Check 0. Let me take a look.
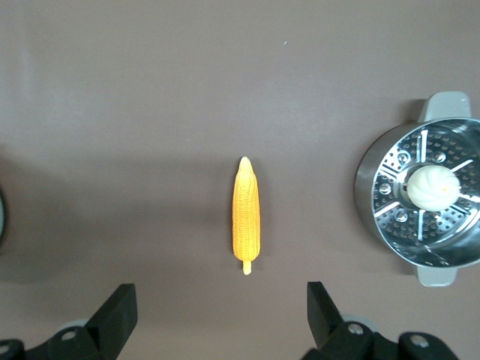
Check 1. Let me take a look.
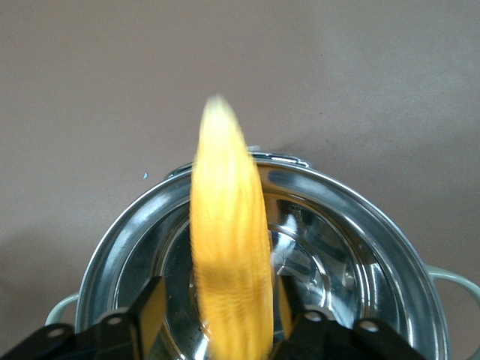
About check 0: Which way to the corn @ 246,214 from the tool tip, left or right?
The corn @ 246,214? right.
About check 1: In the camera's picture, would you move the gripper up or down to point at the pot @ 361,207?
Up, in its own frame.
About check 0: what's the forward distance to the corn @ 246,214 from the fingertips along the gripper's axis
31.7 cm forward.
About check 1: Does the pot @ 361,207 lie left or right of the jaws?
Right, I think.
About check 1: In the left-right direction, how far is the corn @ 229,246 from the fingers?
Something like 0.4 cm right.
